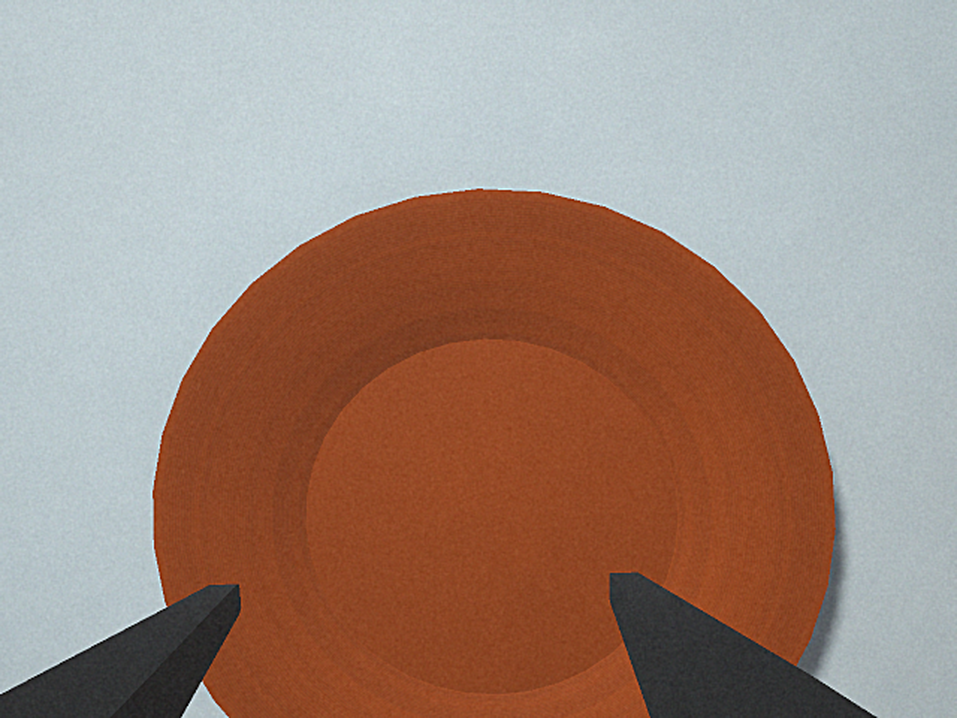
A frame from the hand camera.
Question: Tell me whether the plate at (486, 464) is left or right of the end effector.
Answer: right

Question: Distance from the jaw tips to the plate along the approach axis in centimeters?
Answer: approx. 13.1cm

Question: Find the gripper-frame vertical offset from the pointing axis to point (320, 633). (Unit: centimeters)
Answer: down: 8.2cm

Question: How should the TCP move, along its own three axes, to reach point (383, 175) in centimeters?
Answer: left: 2.3cm / up: 8.9cm / forward: 13.5cm

Question: Where is point (320, 633) left-right relative to the gripper fingers, and how far in centimeters?
Answer: left: 5.0cm

Question: Give the along-axis distance from the fingertip plane to point (320, 633). (Unit: centimeters)
Answer: approx. 13.1cm

Question: Along the gripper's axis, how far is point (751, 578) ahead of the jaws in centimeters?
Answer: approx. 12.1cm

